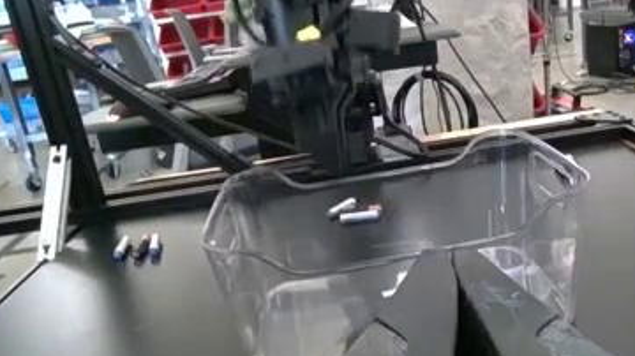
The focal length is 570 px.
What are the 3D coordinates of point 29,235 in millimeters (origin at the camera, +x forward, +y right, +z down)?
(760, -356, 71)

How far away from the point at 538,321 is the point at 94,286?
0.545 m

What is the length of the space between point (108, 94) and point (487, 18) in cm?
131.4

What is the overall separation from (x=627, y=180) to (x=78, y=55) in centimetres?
64.0

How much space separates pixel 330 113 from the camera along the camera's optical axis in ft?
1.497

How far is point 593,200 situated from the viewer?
21.64 inches

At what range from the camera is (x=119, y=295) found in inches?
20.97

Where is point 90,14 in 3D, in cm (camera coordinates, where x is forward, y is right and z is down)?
(359.9, -133.8, -97.7)

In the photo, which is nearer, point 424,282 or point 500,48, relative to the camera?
point 424,282

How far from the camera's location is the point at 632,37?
3572mm

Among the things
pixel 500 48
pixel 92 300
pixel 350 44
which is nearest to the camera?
pixel 350 44

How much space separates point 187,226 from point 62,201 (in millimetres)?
151

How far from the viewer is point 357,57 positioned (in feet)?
1.557

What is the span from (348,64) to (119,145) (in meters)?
0.502

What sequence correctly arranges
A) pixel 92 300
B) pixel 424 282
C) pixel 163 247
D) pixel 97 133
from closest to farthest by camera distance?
pixel 424 282 → pixel 92 300 → pixel 163 247 → pixel 97 133

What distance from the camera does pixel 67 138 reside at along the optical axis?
2.390 ft

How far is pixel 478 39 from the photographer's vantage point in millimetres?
1741

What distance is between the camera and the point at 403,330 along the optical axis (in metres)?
0.072

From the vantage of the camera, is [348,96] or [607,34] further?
[607,34]

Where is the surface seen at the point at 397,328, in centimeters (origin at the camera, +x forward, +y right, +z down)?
(7.2, 1.0, 1.9)

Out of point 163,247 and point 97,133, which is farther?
point 97,133

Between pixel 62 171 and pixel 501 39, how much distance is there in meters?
1.409

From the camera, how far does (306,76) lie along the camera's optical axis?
44.1cm
